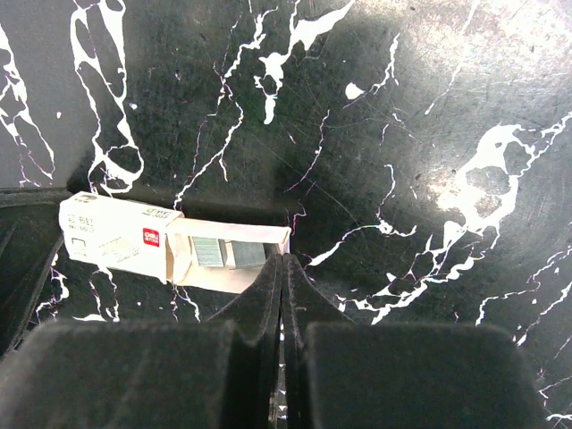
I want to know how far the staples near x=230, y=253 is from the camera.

6.3 inches

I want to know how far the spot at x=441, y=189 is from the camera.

5.5 inches

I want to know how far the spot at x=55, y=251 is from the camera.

6.2 inches

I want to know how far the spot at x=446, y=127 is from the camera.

5.1 inches

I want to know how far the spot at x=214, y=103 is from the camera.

5.6 inches

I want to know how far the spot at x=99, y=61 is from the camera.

5.6 inches

